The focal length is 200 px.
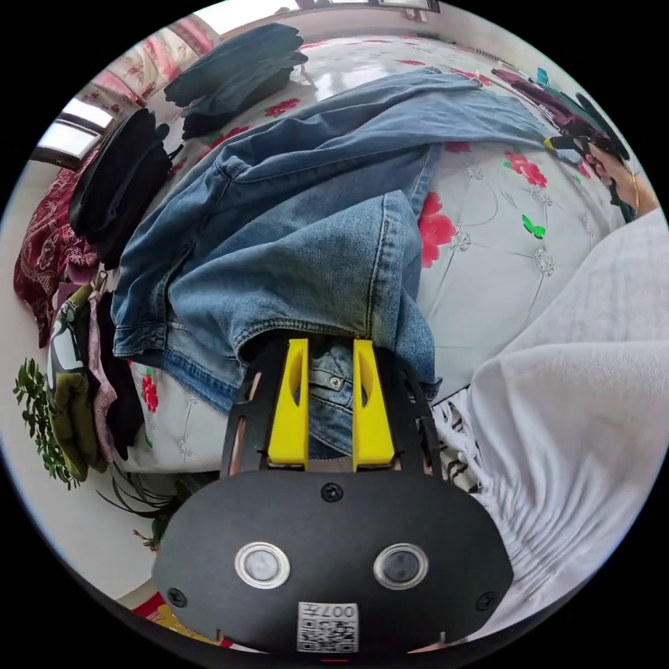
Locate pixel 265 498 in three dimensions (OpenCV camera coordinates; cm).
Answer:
(-2.1, 4.6, 4.3)

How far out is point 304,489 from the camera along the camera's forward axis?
0.153 ft

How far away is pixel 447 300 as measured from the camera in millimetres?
171

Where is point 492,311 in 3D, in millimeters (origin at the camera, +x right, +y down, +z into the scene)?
(158, -28, 159)

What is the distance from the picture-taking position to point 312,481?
0.049 meters

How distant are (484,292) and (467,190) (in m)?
0.134

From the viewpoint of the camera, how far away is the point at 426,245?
176 millimetres

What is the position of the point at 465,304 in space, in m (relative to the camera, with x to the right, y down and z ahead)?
(0.127, -0.034, 0.166)

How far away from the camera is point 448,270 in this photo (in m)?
0.171

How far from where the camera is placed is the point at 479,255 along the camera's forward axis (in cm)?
16.2

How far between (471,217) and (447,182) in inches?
2.21

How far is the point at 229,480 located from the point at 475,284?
23.2cm

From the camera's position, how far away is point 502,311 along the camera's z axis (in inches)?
6.14

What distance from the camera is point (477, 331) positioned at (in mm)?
163

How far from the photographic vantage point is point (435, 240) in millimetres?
174

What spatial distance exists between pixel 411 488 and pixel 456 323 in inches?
6.49

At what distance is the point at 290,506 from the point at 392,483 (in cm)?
3.1

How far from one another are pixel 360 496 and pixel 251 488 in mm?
32
